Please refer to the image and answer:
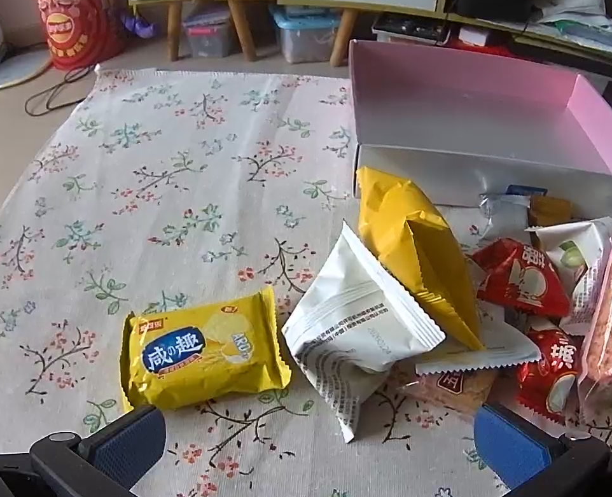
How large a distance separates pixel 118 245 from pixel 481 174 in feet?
0.831

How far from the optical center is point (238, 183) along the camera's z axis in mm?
352

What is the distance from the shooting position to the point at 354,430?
21.5 cm

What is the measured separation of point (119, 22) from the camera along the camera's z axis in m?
1.215

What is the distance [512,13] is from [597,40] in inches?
9.05

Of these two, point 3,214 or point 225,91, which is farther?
point 225,91

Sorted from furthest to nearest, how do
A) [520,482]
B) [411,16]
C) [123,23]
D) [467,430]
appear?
[123,23], [411,16], [467,430], [520,482]

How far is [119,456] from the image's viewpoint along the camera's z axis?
0.340 ft

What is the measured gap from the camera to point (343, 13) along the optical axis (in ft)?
3.521

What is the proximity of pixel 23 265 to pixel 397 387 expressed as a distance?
26.5 cm

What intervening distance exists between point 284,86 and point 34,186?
25.4 centimetres

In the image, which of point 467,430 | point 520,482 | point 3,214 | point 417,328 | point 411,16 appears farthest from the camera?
point 411,16

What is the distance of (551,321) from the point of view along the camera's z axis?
230mm

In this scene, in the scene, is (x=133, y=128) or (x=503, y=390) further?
(x=133, y=128)

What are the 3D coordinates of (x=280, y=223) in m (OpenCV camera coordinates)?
(-0.018, -0.017, 0.324)

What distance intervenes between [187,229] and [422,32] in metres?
0.973

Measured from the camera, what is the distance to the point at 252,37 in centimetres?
117.8

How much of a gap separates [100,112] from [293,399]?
0.357 m

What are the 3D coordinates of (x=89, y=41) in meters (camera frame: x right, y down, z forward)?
(-0.628, -0.613, 1.190)

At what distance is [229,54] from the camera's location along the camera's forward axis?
1220 mm

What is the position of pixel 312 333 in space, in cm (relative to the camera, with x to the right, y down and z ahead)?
(0.3, 3.7, 20.8)

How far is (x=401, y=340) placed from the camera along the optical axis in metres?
0.198

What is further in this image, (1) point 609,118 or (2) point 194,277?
(1) point 609,118
